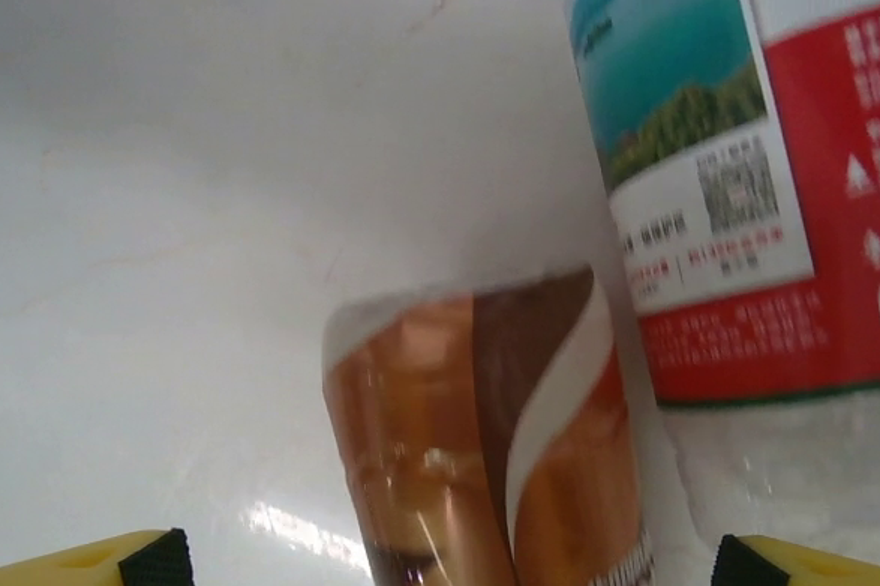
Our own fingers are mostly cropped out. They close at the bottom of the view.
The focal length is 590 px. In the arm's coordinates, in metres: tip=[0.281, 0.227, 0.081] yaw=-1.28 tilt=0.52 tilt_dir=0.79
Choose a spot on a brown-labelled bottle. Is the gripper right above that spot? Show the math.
Brown-labelled bottle: pixel (477, 487)
Where the gripper would land: (460, 551)
Offset right in the picture ≈ 0.002 m
Offset up in the picture ≈ 0.012 m
Picture right, in the arm's axes = (cos(yaw), sin(yaw)) = (cos(-1.28), sin(-1.28)) = (0.287, -0.958)
Picture up, in the arm's axes = (-sin(yaw), cos(yaw)) = (0.958, 0.287)
Move = offset right * picture right + offset up * picture up = 0.002 * (0.287, -0.958) + 0.012 * (0.958, 0.287) = (0.012, 0.002) m
New position = tip + move = (0.281, 0.227) + (0.012, 0.002) = (0.293, 0.229) m
Length of the move = sqrt(0.012^2 + 0.002^2) = 0.012 m
Lined up (within 0.02 m)? 0.012 < 0.02, so yes
